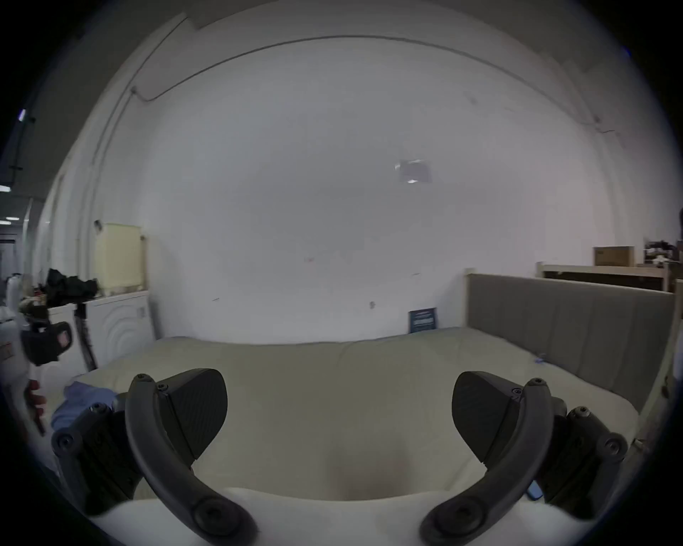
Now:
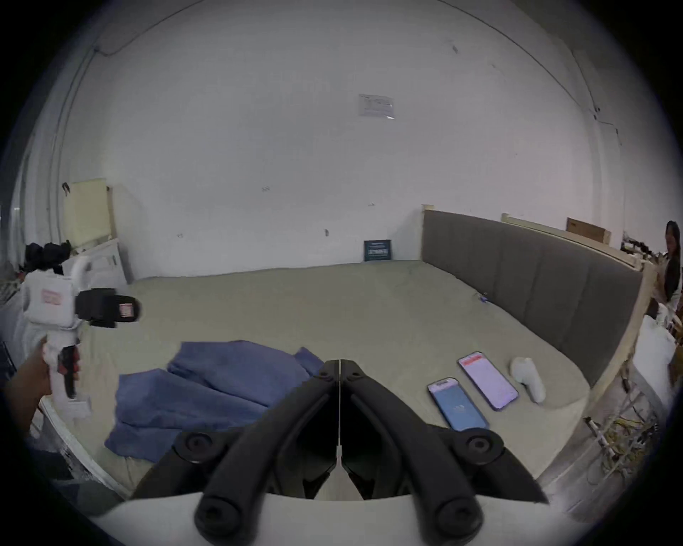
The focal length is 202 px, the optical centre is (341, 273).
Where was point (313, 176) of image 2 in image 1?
[355, 248]
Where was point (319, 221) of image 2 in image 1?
[363, 293]
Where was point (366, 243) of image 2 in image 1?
[411, 314]
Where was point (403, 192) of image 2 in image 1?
[443, 258]
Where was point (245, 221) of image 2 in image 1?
[286, 293]
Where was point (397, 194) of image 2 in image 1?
[438, 260]
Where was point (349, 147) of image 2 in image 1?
[388, 216]
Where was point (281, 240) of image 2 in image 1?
[323, 313]
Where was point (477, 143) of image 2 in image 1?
[504, 195]
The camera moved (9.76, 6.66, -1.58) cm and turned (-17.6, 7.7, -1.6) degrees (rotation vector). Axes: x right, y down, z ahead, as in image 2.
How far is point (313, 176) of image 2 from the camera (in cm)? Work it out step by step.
In image 1: (355, 248)
Lens distortion: too large to triangulate
Depth ≈ 104.7 cm
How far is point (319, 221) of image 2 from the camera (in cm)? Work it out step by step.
In image 1: (363, 293)
Lens distortion: small
Without the rotation = (363, 293) rotated by (17.6, -7.7, 1.6) degrees = (336, 230)
Parallax in x = 336 - 319 = 17 px
Pixels from centre = 336 - 341 = -5 px
Depth = (focal length × move right - pixels from centre × move ahead) / parallax = (202 × 9.76 - (-5) × (-1.58)) / 17 = (1971.52 - 7.9) / 17 = 1963.62 / 17 = 115.5 cm
